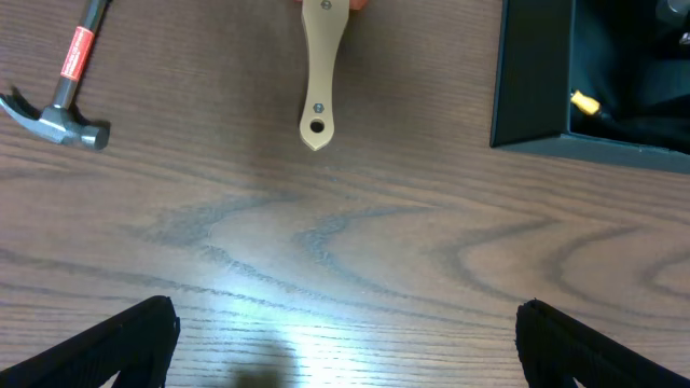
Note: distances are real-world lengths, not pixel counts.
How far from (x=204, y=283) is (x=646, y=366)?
25.2cm

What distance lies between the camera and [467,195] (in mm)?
286

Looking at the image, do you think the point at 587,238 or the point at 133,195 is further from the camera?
the point at 587,238

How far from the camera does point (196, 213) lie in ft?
0.831

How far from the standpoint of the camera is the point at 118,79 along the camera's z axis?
0.245 metres

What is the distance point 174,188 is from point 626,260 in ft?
1.264

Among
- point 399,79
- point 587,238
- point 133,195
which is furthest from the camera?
point 587,238

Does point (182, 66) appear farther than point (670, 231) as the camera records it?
No

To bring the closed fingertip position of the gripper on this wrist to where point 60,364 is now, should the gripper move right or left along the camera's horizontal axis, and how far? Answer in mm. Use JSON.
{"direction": "left", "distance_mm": 48}

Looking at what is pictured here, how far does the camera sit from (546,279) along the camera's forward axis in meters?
0.298

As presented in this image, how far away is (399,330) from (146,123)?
0.245 meters

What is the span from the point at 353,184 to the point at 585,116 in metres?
0.210

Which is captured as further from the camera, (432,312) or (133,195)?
(432,312)

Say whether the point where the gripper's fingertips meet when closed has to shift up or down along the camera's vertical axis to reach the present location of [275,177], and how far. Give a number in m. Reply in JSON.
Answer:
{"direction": "up", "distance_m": 0.047}

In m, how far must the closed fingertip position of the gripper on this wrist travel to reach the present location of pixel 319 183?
0.178

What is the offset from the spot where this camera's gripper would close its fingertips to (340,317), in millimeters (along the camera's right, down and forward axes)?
(-5, 61, 175)

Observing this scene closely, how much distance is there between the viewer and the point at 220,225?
256 mm

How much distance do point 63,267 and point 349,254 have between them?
0.201 metres

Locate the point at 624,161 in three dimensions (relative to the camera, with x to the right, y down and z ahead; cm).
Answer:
(22.1, -2.7, 27.6)

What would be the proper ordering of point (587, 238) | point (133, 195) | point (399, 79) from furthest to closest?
point (587, 238) → point (399, 79) → point (133, 195)

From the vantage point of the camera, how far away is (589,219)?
0.304 metres

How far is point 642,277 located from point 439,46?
0.903 ft

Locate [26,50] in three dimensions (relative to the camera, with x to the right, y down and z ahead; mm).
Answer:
(-218, -98, 236)

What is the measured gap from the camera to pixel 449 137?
11.16 inches

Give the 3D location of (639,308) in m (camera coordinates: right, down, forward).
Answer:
(0.264, 0.103, 0.313)

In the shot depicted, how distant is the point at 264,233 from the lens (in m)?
0.261

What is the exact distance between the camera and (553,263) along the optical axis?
0.980 feet
